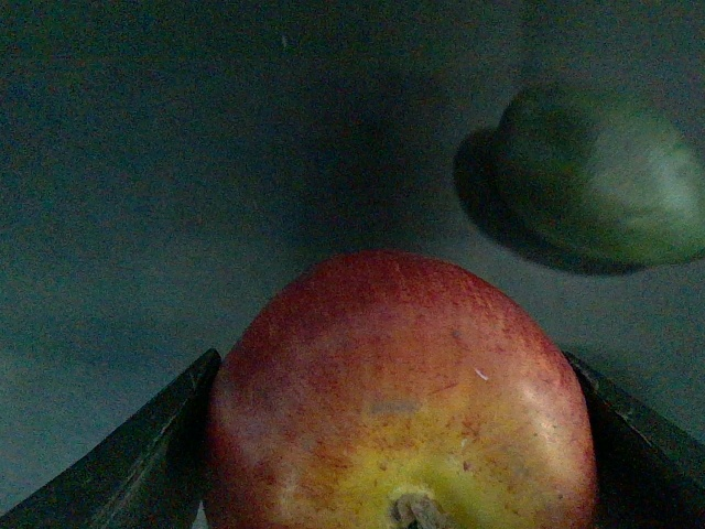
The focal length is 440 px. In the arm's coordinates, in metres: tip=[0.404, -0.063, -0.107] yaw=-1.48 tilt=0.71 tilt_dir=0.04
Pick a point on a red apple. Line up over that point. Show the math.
Red apple: pixel (402, 386)
Spot straight below the gripper: (387, 368)
Offset right in the picture ~ -0.002 m
Offset up in the picture ~ -0.001 m
Picture right, in the arm's axes = (cos(yaw), sin(yaw)) = (cos(-1.48), sin(-1.48)) = (0.091, -0.996)
Picture up, in the arm's axes = (-sin(yaw), cos(yaw)) = (0.996, 0.091)
Move = offset right * picture right + offset up * picture up = -0.002 * (0.091, -0.996) + (-0.001) * (0.996, 0.091) = (-0.001, 0.002) m
Goal = tip + move = (0.404, -0.063) + (-0.001, 0.002) = (0.403, -0.061) m
Length of the move = sqrt((-0.001)**2 + 0.002**2) = 0.002 m
Already lined up (within 0.02 m)? 0.002 < 0.02, so yes
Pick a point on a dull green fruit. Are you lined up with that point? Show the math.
Dull green fruit: pixel (600, 177)
Spot straight below the gripper: (387, 368)
Offset right in the picture ~ 0.088 m
Offset up in the picture ~ 0.069 m
Picture right, in the arm's axes = (cos(yaw), sin(yaw)) = (cos(-1.48), sin(-1.48)) = (0.091, -0.996)
Picture up, in the arm's axes = (-sin(yaw), cos(yaw)) = (0.996, 0.091)
Move = offset right * picture right + offset up * picture up = 0.088 * (0.091, -0.996) + 0.069 * (0.996, 0.091) = (0.077, -0.081) m
Goal = tip + move = (0.404, -0.063) + (0.077, -0.081) = (0.481, -0.144) m
Length of the move = sqrt(0.077**2 + (-0.081)**2) = 0.112 m
Lined up (within 0.02 m)? 0.112 >= 0.02, so no
